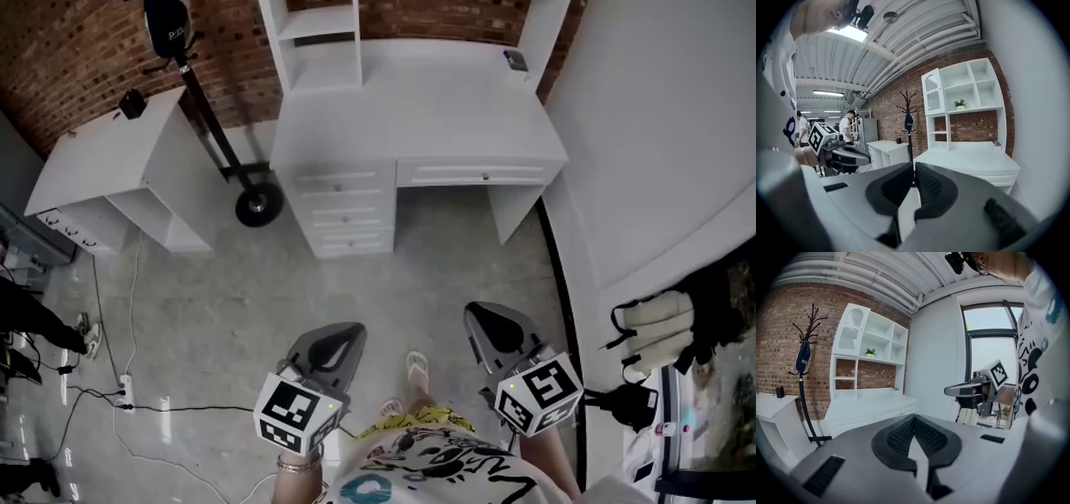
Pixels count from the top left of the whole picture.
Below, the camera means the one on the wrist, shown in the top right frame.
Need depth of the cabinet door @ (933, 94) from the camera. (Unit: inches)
38.7in
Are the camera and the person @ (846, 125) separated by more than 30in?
yes
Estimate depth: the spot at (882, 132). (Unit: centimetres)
246.4cm
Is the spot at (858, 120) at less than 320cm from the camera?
yes
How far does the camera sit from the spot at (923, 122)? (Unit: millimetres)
1473mm
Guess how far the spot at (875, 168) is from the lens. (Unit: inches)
68.3in
